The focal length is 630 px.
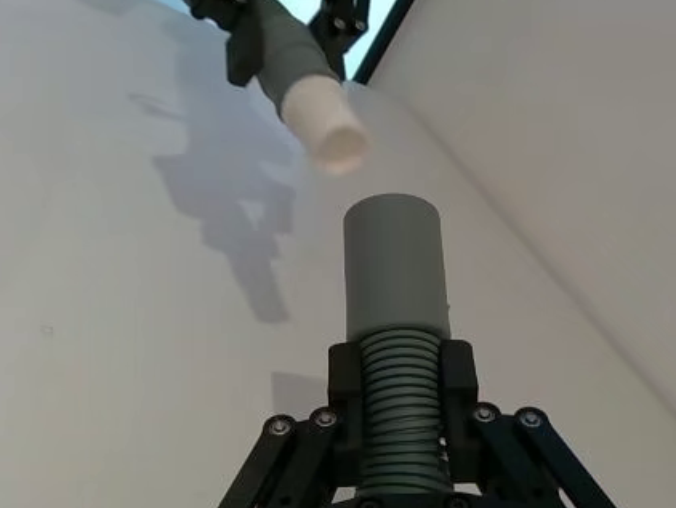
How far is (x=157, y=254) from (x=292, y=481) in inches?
8.91

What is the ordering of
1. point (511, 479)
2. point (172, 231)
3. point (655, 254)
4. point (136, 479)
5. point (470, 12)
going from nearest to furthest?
point (511, 479), point (136, 479), point (172, 231), point (655, 254), point (470, 12)

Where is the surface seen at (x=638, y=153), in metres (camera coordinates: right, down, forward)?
(0.265, -0.089, 0.543)

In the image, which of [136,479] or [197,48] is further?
[197,48]

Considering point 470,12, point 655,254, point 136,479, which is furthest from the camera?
point 470,12

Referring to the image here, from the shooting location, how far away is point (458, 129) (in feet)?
2.505

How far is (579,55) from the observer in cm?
61.3

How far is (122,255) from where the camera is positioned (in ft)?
1.073

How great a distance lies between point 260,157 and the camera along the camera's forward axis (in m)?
0.483

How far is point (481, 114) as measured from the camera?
72.9 cm

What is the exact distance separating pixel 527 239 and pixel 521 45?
0.218 metres

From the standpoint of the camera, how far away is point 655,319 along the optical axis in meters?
0.511

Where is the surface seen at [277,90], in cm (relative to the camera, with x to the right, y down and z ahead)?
(-2.1, -5.7, 22.4)

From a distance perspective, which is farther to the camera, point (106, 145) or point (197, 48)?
point (197, 48)

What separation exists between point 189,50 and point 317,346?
1.213ft

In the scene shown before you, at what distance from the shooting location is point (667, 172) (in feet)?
1.696

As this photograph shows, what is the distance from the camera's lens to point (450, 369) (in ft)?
0.511

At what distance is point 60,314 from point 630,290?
17.92 inches

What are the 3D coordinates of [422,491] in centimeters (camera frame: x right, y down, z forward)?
(1.9, 5.5, 14.2)

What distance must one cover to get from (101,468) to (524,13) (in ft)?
2.113

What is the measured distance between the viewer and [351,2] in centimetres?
25.2

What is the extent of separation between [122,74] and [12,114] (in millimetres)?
123

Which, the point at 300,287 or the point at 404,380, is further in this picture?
the point at 300,287
